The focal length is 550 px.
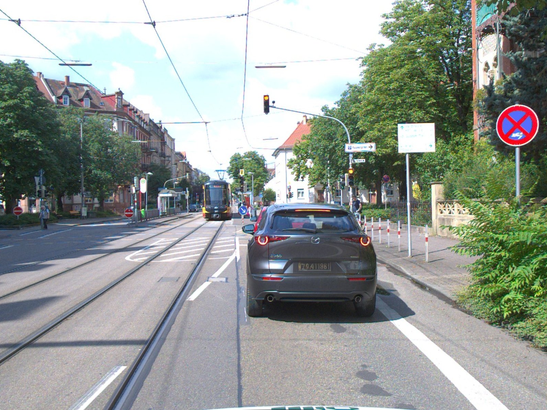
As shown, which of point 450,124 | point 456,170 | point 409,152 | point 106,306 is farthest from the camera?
point 450,124

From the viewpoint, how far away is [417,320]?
756 centimetres

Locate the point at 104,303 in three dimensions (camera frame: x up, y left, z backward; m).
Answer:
(-1.47, 2.64, -8.73)

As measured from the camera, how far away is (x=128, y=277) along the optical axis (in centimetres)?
1189

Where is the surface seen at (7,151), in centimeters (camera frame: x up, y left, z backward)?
(451, 2333, -4888)

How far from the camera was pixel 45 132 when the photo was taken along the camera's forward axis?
160 feet

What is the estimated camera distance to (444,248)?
661 inches

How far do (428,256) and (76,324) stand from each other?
10.2 m

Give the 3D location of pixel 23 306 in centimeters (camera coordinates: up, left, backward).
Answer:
(-149, 385, -858)

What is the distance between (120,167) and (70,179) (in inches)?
283

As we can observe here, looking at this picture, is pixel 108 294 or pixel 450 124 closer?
pixel 108 294

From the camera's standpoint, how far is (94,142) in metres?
66.6

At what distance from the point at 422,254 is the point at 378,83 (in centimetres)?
2240

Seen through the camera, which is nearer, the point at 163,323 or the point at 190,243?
the point at 163,323

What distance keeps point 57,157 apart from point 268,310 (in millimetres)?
50145

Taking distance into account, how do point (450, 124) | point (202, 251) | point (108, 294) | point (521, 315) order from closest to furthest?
point (521, 315), point (108, 294), point (202, 251), point (450, 124)

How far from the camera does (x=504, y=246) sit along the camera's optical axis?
7.39 meters

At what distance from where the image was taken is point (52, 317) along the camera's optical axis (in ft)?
24.9

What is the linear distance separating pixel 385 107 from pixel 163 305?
27809mm

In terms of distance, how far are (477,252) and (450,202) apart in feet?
43.8

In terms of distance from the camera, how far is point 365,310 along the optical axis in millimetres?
7360

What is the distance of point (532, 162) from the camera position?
14547mm

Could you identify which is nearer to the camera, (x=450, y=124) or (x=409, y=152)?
(x=409, y=152)
